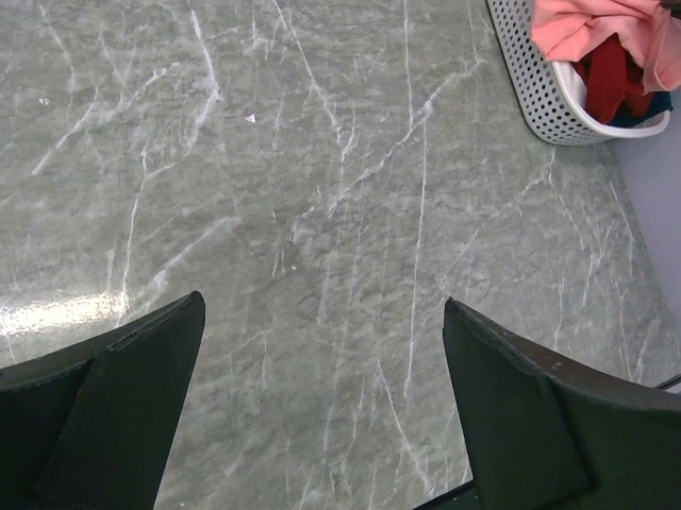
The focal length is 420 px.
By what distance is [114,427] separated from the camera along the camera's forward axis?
0.092m

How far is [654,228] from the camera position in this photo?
653 mm

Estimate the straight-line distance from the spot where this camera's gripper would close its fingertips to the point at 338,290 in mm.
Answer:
272

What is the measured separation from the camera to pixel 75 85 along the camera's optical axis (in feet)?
1.185

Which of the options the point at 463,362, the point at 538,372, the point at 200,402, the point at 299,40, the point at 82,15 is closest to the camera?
the point at 538,372

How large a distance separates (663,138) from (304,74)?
565 mm

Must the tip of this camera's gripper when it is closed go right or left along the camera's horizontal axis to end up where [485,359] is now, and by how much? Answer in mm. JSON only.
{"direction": "right", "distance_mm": 43}

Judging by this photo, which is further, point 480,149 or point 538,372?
point 480,149

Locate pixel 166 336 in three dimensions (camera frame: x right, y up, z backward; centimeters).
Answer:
(-4.9, -2.2, -11.7)

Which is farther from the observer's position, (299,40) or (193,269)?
(299,40)

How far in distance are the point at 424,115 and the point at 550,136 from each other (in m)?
0.203

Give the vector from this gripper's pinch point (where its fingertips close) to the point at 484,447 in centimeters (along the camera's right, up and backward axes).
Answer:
(4.4, -3.2, 4.2)

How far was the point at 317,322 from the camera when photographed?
405 mm

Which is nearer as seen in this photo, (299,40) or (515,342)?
(515,342)

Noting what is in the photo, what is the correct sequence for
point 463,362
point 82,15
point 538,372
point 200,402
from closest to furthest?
1. point 538,372
2. point 463,362
3. point 200,402
4. point 82,15

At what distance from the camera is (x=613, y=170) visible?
26.18 inches

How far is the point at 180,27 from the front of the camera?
1.358ft

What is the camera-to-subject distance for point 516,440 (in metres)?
0.091

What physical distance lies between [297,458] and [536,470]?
33.2 centimetres

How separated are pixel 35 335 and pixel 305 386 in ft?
0.725

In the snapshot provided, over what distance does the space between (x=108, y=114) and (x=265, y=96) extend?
0.498ft

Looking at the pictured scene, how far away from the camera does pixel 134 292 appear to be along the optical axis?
345 millimetres

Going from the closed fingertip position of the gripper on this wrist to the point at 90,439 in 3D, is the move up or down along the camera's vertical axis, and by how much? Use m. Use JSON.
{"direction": "down", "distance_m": 0.019}

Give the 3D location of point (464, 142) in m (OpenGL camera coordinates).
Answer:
(0.163, 0.150, -0.540)

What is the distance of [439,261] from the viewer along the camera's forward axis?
0.481 meters

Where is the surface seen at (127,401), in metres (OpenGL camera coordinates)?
(-0.049, -0.034, -0.096)

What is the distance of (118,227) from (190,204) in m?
0.064
